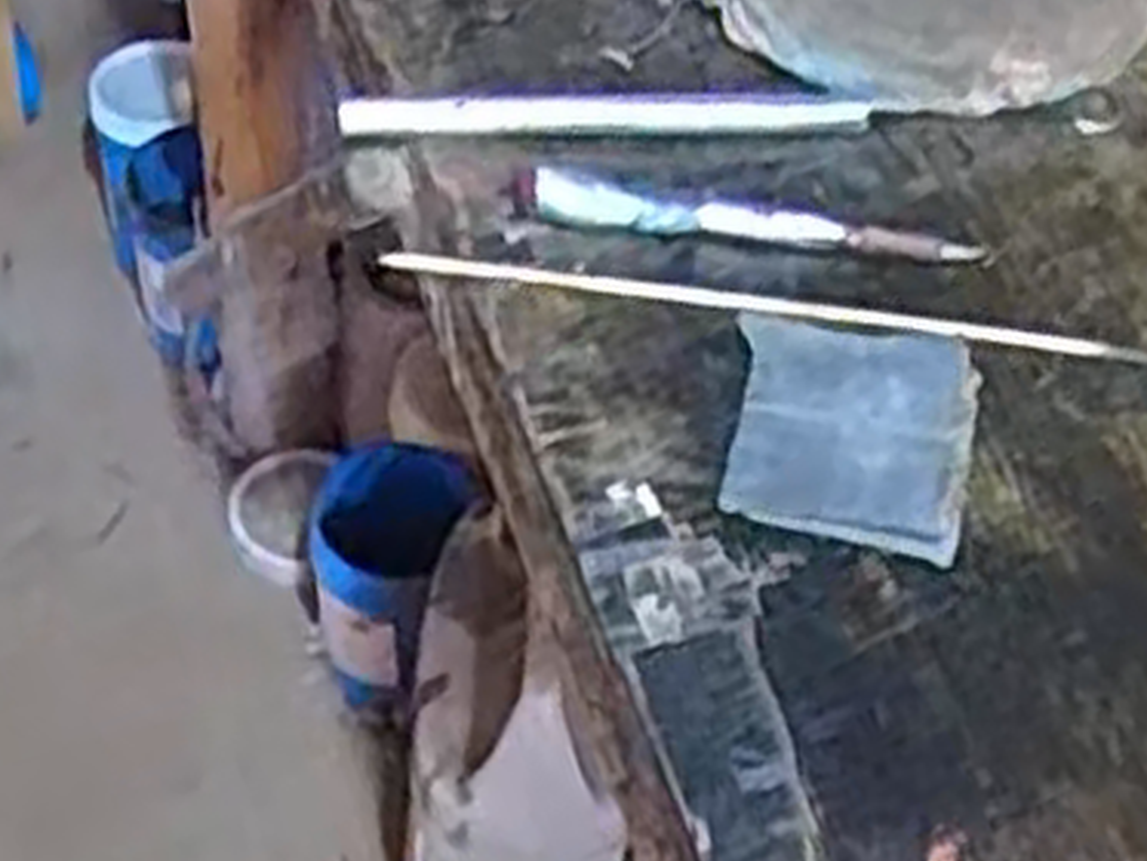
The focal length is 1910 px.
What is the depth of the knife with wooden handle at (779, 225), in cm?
55.7
